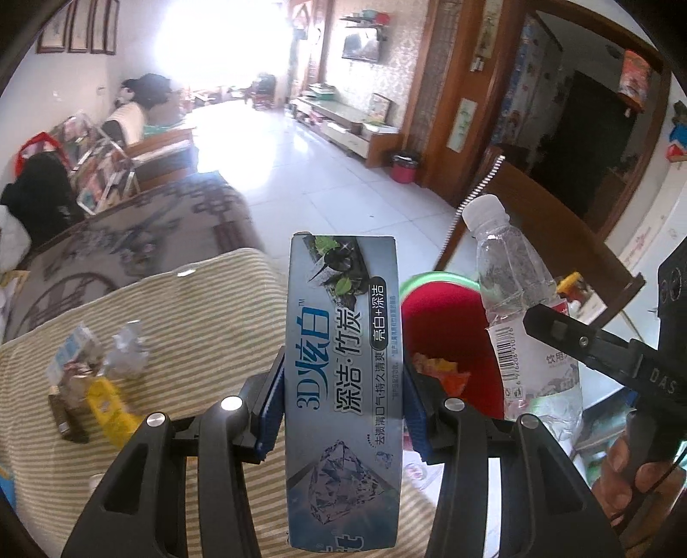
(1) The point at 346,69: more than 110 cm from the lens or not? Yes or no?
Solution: yes
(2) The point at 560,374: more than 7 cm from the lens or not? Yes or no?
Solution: yes
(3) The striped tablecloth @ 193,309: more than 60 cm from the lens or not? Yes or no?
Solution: no
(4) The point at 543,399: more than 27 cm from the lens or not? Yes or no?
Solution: no
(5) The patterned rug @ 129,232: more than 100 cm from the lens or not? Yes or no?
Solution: no
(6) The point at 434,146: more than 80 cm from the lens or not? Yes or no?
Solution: yes
